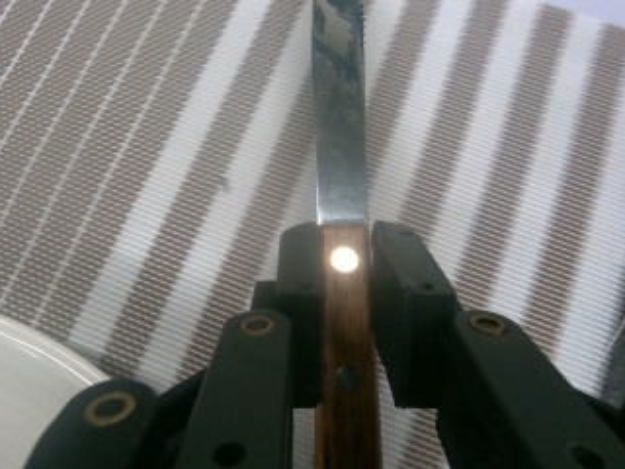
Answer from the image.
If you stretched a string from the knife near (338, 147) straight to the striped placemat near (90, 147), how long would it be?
Around 3.5 in

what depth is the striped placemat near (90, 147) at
Around 5.4 in

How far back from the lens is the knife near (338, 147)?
Around 3.8 in

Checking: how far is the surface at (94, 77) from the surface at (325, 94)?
Around 3.7 in

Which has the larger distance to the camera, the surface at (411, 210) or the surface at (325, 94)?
The surface at (411, 210)

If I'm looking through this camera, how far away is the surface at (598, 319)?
Around 5.1 in

